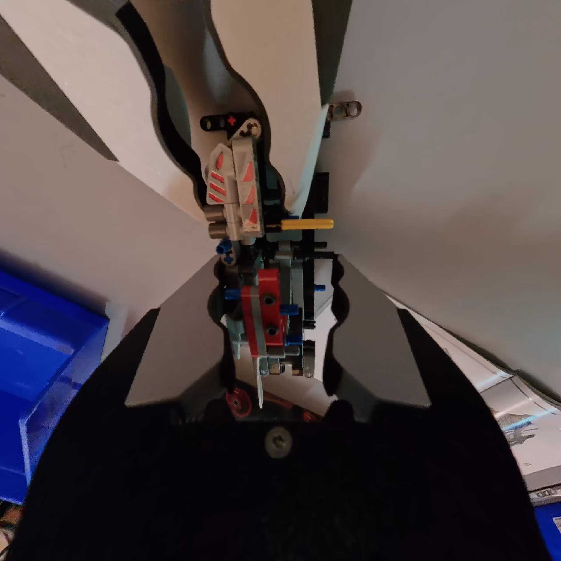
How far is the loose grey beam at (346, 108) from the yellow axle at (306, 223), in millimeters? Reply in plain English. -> Going straight from the loose grey beam at (346, 108) to the yellow axle at (306, 223) covers 76 mm.
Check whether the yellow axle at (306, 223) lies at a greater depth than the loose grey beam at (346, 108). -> no
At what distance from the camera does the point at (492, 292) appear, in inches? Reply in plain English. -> Seen from the camera, the point at (492, 292) lies at a depth of 7 in.
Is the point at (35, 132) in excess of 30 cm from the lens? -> no
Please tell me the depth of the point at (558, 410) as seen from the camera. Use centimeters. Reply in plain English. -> The distance from the camera to the point at (558, 410) is 21 cm.
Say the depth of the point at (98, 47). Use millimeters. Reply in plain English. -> The distance from the camera to the point at (98, 47) is 61 mm.
